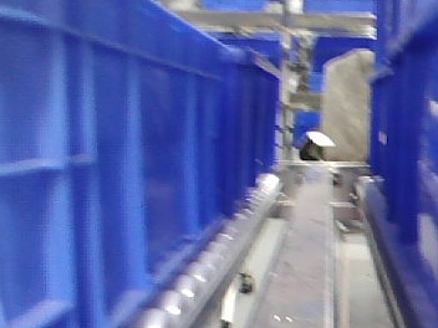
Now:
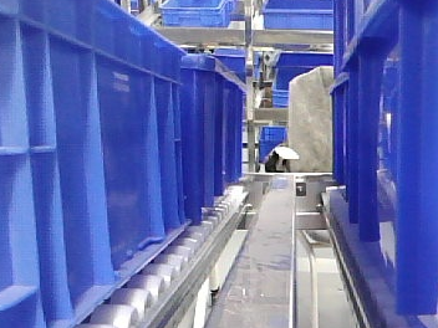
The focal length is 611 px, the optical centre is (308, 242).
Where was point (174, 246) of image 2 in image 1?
[208, 243]
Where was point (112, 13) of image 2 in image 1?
[153, 12]
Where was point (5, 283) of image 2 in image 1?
[39, 298]
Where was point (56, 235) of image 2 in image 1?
[93, 246]
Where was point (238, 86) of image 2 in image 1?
[275, 76]
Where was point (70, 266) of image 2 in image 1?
[106, 274]
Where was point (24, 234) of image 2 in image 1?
[60, 248]
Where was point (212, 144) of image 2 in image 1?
[248, 137]
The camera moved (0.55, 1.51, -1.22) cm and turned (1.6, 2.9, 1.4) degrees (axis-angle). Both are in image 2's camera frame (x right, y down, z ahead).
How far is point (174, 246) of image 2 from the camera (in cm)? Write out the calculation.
In image 1: (208, 243)
Lens distortion: small
Without the rotation = (208, 243) rotated by (-1.6, -2.9, -1.4) degrees = (176, 263)
Shift in y = 263 - 246 = 17 px
Pixels from centre = 263 - 242 = 21 px
Depth = (focal length × move down - pixels from centre × move ahead) / shift = (611 × 1.51 - 21 × (-1.22)) / 17 = (922.61 - (-25.62)) / 17 = 948.23 / 17 = 55.8 cm
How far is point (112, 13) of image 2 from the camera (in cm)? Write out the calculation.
In image 1: (153, 12)
Lens distortion: small
Without the rotation = (153, 12) rotated by (-1.6, -2.9, -1.4) degrees = (116, 32)
Shift in y = 32 - 13 = 19 px
Pixels from centre = 32 - 242 = -210 px
Depth = (focal length × move down - pixels from centre × move ahead) / shift = (611 × 1.51 - (-210) × (-1.22)) / 19 = (922.61 - 256.2) / 19 = 666.41 / 19 = 35.1 cm
